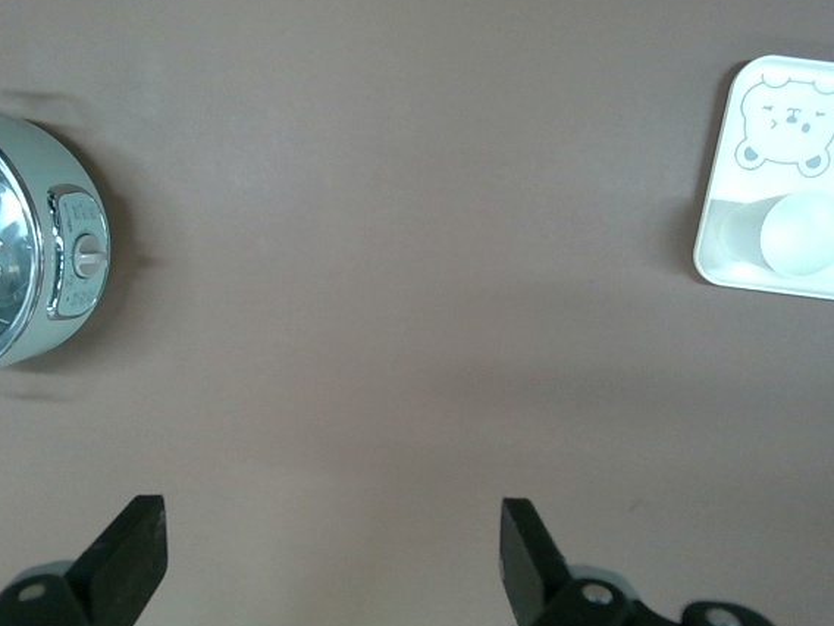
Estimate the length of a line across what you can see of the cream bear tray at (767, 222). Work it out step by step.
Real span ≈ 22.4 cm
Edges: (764, 58), (764, 290)
Span in the image = 290 - 58 = 232 px
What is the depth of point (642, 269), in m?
0.582
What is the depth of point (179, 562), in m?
0.653
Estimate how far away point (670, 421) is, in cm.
60.8
